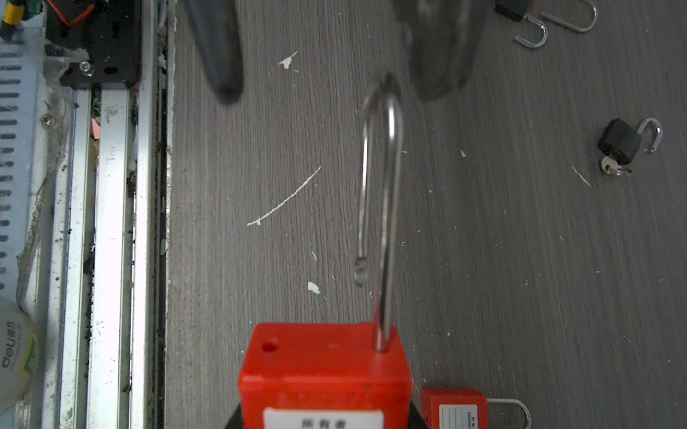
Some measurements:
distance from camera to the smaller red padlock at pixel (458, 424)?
241 millimetres.
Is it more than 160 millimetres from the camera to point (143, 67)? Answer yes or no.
Yes.
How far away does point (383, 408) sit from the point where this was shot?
69 millimetres.
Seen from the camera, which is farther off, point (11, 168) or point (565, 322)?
Point (565, 322).
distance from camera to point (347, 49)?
310 millimetres.
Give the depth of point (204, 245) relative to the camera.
257 millimetres.
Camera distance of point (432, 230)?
288 millimetres.
